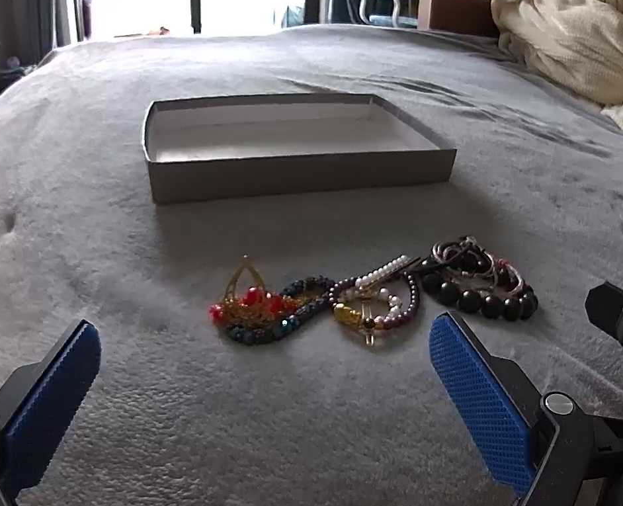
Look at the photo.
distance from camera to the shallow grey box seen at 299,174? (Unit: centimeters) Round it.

34 cm

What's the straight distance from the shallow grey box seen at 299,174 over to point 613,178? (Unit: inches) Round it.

19 in

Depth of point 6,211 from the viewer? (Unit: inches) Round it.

11 in

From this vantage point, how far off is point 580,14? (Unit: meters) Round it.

0.79 m

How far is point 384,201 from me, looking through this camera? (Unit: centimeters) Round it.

35 cm

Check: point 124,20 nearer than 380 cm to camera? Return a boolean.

true

